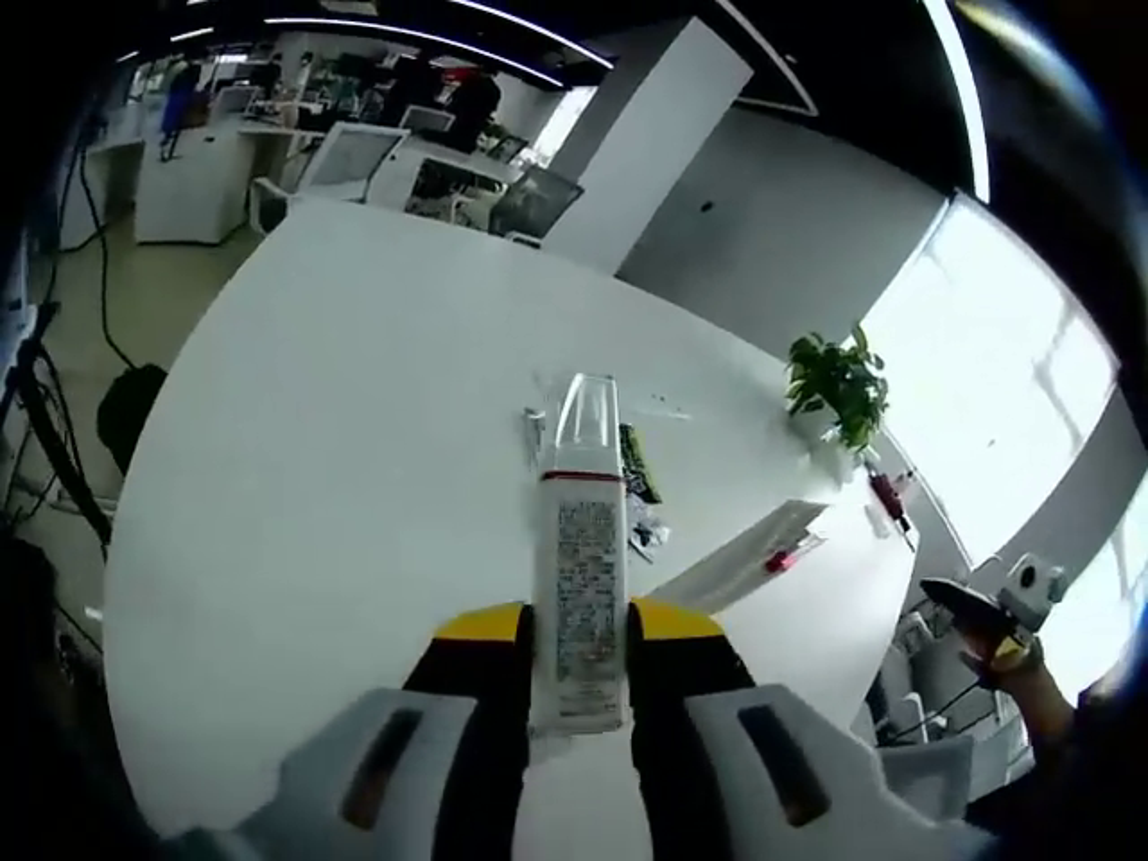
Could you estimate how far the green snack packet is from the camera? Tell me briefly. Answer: Looks like 445 millimetres.
